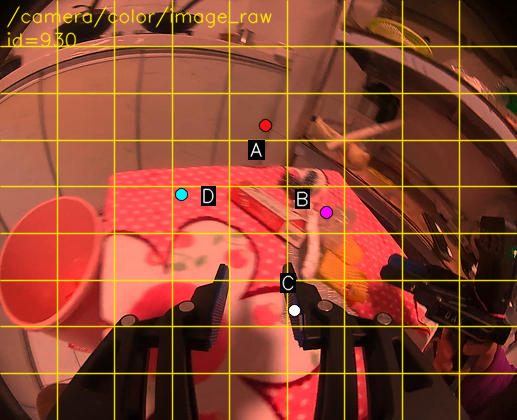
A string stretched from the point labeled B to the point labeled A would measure 38 inches.
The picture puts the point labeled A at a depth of 43 inches.
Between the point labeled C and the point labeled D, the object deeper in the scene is the point labeled D.
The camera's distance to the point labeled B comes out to 11 inches.
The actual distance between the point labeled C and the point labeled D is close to 10 inches.
